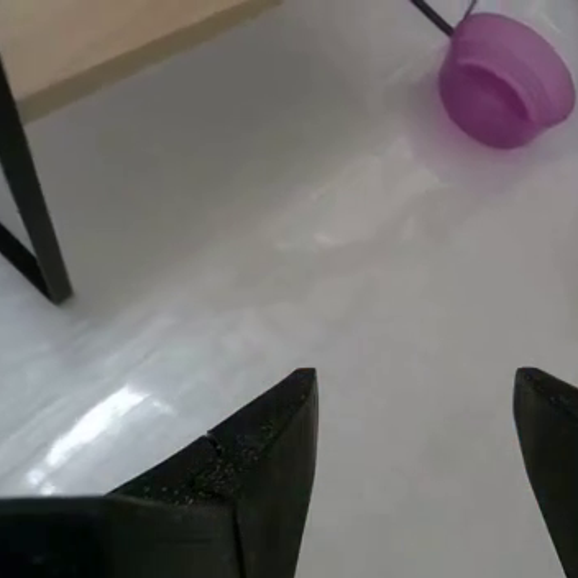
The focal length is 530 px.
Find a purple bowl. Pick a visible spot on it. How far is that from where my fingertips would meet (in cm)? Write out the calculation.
Where the fingertips would meet: at (418, 394), depth ≈ 11.0 cm
Purple bowl: at (504, 81), depth ≈ 46.8 cm
Forward = object depth − fingertip depth = 46.8 − 11.0 = 35.8 cm
Right of the fingertips ≈ 11.0 cm
Down from the fingertips ≈ -21.4 cm
Straight-line distance = √(forward² + right² + down²) = √(35.8² + 11.0² + (-21.4)²) = 43.1 cm
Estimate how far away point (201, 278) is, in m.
0.321
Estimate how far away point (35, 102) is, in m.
0.163
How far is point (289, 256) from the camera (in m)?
0.349
